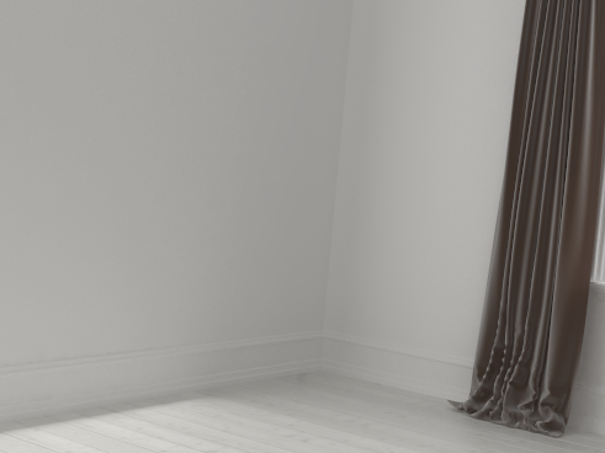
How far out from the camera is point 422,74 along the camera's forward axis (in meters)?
5.46

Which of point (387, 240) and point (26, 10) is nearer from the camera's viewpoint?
point (26, 10)

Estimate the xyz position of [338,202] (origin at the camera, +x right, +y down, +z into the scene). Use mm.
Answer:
(189, -127, 5769)

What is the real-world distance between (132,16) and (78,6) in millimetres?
289

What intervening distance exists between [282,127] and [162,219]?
2.99 ft

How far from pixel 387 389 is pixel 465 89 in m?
1.53

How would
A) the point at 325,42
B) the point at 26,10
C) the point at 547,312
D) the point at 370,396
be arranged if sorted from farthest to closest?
the point at 325,42 → the point at 370,396 → the point at 547,312 → the point at 26,10

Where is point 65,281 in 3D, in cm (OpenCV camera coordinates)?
(-94, 22, 437)

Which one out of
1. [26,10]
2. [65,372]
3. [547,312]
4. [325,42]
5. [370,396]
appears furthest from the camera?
[325,42]

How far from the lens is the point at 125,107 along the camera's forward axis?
452 centimetres

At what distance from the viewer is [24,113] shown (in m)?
4.12

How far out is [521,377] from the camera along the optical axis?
496 centimetres

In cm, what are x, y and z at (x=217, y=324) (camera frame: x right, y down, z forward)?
(-40, 46, 513)

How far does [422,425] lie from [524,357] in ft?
1.98

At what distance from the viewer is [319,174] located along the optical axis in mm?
5645

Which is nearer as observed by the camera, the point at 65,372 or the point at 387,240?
the point at 65,372

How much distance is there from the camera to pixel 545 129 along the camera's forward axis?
16.1 feet

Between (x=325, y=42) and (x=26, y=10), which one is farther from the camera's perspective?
(x=325, y=42)

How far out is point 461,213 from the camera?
17.5 ft

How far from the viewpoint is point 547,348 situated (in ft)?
16.2

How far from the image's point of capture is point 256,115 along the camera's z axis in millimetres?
5198

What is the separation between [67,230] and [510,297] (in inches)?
79.7

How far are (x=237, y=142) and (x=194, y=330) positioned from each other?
896 millimetres
